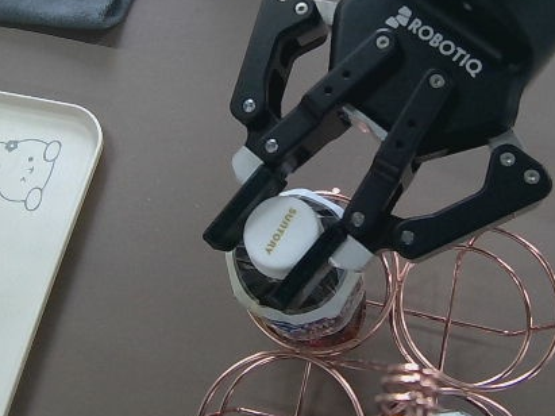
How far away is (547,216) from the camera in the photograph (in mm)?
471

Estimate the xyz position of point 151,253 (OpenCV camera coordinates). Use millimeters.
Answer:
(-93, 33, 482)

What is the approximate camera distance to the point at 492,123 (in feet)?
0.72

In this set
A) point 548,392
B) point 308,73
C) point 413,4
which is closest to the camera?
point 413,4

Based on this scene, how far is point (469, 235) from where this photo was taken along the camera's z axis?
0.21 metres

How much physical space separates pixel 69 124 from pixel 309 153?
0.33 metres

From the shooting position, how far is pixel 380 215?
21.9cm

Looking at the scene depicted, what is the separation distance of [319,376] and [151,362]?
4.64 inches

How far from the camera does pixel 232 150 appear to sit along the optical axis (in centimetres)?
50.5

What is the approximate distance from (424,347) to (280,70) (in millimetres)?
270

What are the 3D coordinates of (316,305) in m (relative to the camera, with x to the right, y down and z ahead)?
(0.017, 0.043, 0.278)

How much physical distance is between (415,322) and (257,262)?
0.25 m

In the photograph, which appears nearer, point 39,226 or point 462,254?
point 462,254

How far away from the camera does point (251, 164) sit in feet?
0.78

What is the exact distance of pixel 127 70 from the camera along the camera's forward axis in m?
0.53

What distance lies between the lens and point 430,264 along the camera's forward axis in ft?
1.53

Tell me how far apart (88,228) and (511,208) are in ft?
1.18

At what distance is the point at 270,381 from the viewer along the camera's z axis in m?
0.45

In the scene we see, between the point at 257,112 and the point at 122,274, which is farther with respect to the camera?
the point at 122,274

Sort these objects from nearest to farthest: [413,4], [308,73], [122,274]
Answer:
[413,4], [122,274], [308,73]

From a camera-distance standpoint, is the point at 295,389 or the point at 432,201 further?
the point at 432,201

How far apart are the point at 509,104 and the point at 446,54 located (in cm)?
3.0

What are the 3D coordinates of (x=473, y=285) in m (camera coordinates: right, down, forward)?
(0.144, 0.057, 0.458)
